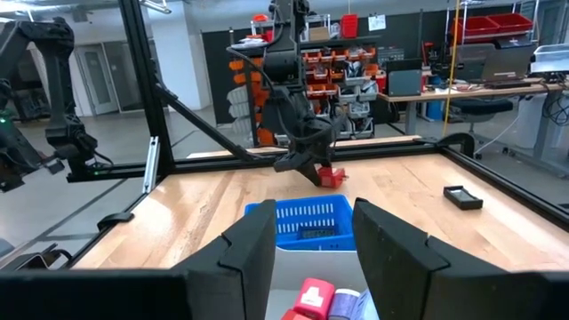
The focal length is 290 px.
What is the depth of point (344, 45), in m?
2.121
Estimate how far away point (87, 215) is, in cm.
243.2
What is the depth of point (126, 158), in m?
3.119
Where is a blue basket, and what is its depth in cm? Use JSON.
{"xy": [313, 214], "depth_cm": 43.8}
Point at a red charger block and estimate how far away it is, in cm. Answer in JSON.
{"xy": [315, 298], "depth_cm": 28.5}
